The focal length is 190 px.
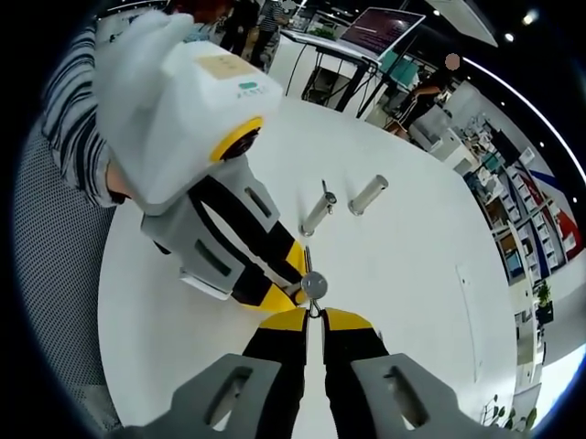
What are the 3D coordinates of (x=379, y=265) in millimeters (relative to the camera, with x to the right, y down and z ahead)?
(96, 54, 234)

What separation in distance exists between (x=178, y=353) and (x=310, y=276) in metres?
0.133

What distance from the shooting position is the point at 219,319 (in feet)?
0.459

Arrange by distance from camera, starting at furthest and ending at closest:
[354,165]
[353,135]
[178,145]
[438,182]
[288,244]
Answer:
[438,182] → [353,135] → [354,165] → [288,244] → [178,145]

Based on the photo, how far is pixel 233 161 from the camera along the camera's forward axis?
11.7 centimetres

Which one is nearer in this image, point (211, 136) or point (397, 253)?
point (211, 136)

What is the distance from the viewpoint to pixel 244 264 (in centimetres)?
11.0

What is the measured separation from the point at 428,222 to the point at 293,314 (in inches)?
14.15

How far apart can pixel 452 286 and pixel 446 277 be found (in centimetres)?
2.8

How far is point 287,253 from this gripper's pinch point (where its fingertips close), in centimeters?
4.6

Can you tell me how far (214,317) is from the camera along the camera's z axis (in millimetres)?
139

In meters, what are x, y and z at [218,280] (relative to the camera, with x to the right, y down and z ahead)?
(-0.047, 0.031, 0.096)

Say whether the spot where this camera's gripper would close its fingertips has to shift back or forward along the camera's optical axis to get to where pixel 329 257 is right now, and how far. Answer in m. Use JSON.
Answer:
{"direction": "forward", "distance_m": 0.088}

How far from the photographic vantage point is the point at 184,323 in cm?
12.5

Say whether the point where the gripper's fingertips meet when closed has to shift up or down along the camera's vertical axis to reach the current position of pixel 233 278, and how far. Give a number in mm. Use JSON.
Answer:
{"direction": "up", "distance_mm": 31}

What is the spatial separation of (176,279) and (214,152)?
142 mm

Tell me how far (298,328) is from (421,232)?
31.8 cm

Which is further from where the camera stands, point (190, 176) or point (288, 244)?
point (288, 244)

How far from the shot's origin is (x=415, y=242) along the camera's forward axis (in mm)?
289

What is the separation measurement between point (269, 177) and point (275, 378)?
8.91 inches

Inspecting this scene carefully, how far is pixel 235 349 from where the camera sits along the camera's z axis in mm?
131

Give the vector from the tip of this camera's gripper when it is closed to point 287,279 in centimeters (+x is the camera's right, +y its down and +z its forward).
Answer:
(-1.8, -1.7, 2.7)

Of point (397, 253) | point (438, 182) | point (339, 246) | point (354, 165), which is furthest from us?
point (438, 182)

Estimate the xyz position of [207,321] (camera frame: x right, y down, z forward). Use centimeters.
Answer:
(-8.3, 8.3, 13.5)

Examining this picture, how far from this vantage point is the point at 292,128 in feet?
1.057

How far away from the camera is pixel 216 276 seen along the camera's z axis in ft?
0.314

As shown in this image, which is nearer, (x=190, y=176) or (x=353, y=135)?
(x=190, y=176)
